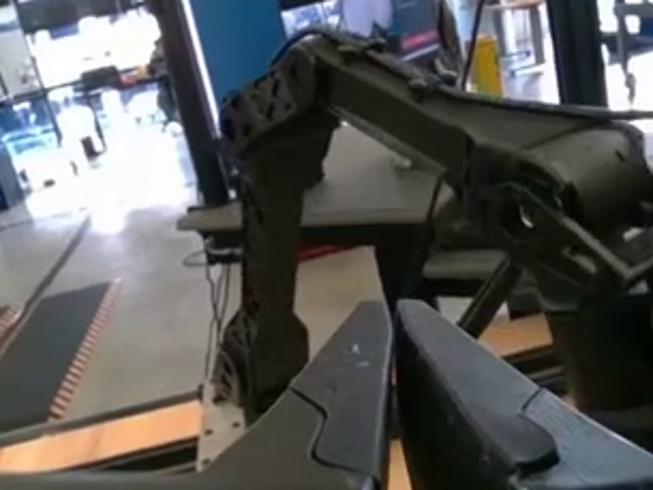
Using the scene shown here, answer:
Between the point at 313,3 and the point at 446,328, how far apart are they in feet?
3.622

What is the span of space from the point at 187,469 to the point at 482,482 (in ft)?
2.306

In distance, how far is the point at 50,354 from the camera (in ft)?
10.379

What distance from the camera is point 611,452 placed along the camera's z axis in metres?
0.062

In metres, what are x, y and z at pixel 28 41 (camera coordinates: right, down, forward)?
(-2.340, -1.603, 5.380)

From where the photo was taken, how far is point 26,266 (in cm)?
445.5

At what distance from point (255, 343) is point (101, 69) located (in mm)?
5393

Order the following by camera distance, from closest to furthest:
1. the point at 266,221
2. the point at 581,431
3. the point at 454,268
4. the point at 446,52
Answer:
the point at 581,431 < the point at 266,221 < the point at 454,268 < the point at 446,52

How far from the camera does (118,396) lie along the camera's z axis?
2.672m

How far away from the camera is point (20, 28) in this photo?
5.377 m

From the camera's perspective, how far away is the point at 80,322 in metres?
3.446

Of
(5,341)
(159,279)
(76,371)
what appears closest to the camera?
(76,371)

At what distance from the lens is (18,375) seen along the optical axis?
301.6 centimetres

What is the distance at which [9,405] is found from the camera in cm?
278.0

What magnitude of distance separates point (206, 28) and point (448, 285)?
0.480m

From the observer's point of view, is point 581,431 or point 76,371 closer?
point 581,431

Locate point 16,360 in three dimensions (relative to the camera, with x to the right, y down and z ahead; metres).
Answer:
(-1.414, 0.524, 3.165)

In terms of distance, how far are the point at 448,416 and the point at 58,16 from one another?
604.0 centimetres

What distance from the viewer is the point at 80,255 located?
4467 millimetres

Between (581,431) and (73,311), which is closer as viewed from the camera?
(581,431)

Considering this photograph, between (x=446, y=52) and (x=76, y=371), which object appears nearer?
(x=446, y=52)

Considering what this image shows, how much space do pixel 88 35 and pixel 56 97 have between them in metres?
0.562

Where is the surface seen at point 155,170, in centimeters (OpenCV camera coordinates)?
(-144.3, -63.7, 583.2)
